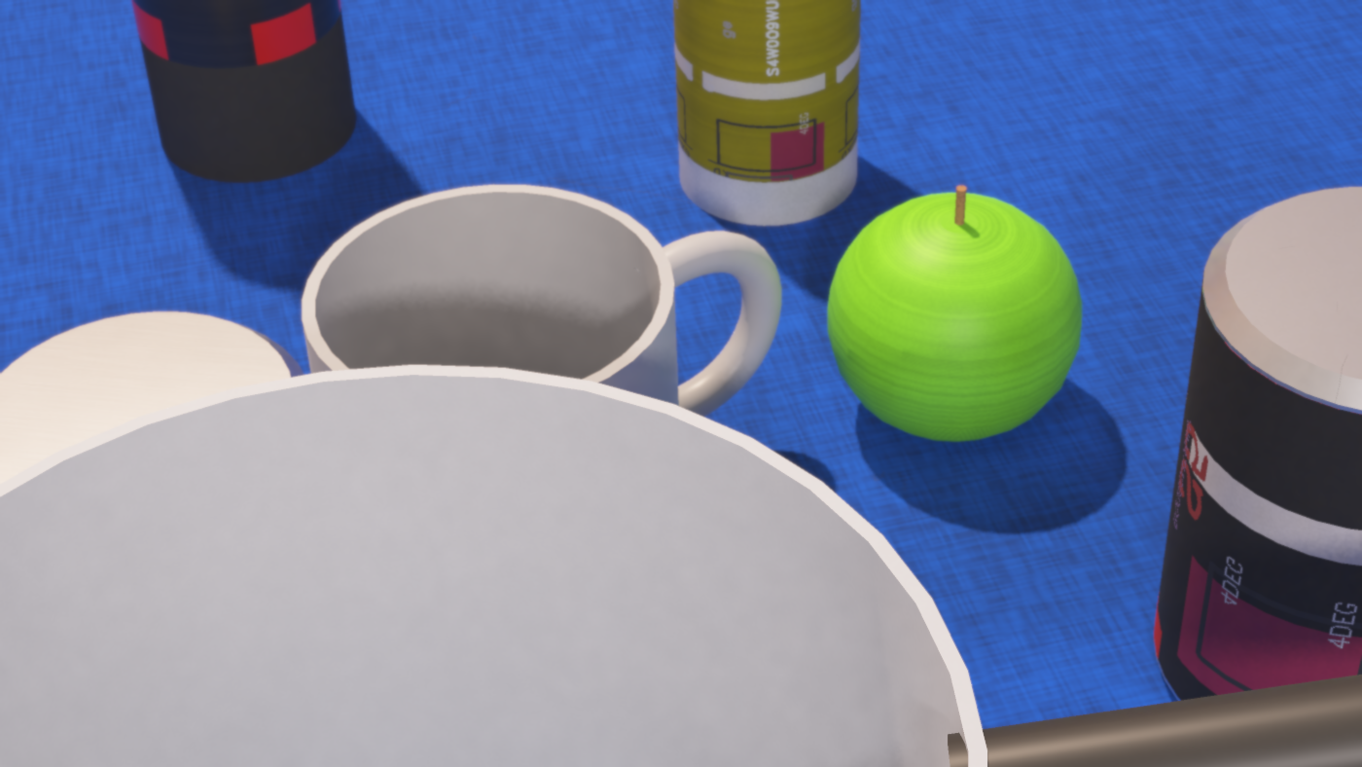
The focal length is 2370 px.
<question>distance from camera to the spot at (364, 294)? Tell me briefly.</question>
<answer>Depth: 56.3 cm.</answer>
<question>distance from camera to the spot at (1328, 495)? Tell me briefly.</question>
<answer>Depth: 46.5 cm.</answer>
<question>distance from camera to the spot at (1283, 31)? Tell me briefly.</question>
<answer>Depth: 75.3 cm.</answer>
<question>distance from camera to the spot at (783, 0)? Tell me briefly.</question>
<answer>Depth: 63.3 cm.</answer>
<question>distance from camera to the spot at (1305, 396)? Tell me briefly.</question>
<answer>Depth: 45.4 cm.</answer>
<question>distance from camera to the spot at (1039, 274)? Tell me briefly.</question>
<answer>Depth: 57.4 cm.</answer>
<question>So how far away from us is the spot at (295, 465) in this picture? Tell me briefly.</question>
<answer>46.1 cm, roughly.</answer>
